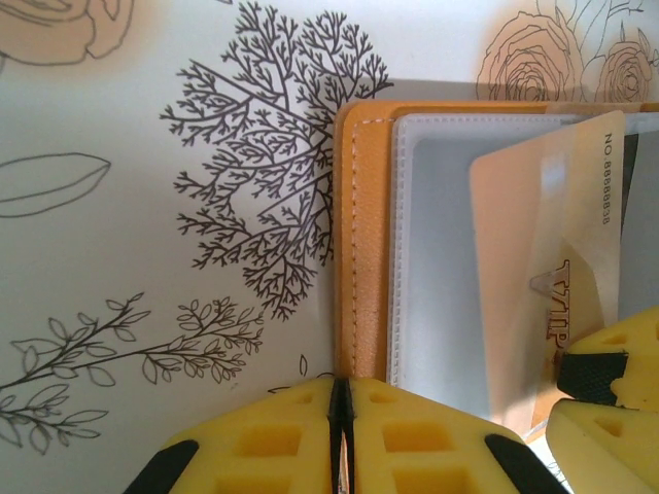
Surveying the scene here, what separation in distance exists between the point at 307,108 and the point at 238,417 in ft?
0.19

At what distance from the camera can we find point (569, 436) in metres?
0.10

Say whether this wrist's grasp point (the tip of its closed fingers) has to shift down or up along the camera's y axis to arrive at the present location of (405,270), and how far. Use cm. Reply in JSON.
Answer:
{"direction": "up", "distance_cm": 2.9}

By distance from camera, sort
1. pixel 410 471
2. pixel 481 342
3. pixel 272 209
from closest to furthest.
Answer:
1. pixel 410 471
2. pixel 272 209
3. pixel 481 342

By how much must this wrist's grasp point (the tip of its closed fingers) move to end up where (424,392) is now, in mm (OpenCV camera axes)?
(21, 1, 4)

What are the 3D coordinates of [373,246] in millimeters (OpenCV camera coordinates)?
(8, 0, 85)

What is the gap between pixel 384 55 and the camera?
8.3cm

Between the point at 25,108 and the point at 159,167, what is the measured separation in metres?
0.02

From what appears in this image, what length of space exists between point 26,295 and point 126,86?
0.04 metres

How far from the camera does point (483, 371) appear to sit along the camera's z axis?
0.10 meters

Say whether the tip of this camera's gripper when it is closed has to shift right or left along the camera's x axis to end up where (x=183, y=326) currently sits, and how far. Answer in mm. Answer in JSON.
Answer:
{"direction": "left", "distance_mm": 30}

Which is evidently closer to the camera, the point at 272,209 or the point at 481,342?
the point at 272,209

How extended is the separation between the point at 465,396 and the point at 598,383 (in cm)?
4.0

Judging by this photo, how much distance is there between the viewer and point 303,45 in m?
0.07

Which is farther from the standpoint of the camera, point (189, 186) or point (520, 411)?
point (520, 411)

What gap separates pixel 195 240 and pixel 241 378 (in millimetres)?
30

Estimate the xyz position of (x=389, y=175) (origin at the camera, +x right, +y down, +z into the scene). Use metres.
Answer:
(0.012, -0.015, 0.082)

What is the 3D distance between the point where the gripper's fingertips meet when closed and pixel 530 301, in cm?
5.5

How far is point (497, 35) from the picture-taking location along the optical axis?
0.10 m

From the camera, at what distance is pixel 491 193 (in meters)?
0.09

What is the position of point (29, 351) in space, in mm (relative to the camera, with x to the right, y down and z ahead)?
(-50, 17, 65)

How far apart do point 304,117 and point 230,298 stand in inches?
1.50

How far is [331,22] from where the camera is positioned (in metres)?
0.08

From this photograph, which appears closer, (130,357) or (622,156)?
(130,357)

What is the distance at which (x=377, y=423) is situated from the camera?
6.9 cm

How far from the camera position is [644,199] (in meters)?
0.13

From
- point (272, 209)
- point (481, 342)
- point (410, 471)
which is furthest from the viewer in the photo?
point (481, 342)
